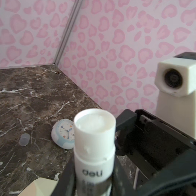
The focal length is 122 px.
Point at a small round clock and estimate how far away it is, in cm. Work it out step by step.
Pixel: (63, 136)
Endpoints: (62, 119), (62, 148)
Size in the image = 148 - 119 = 29 px
True size ≈ 9.9 cm
Depth = focal length · true size / size in the image = 122 · 9.9 / 29 = 41.6 cm
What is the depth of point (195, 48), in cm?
53.2
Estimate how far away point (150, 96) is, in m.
0.66
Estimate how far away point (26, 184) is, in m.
0.30
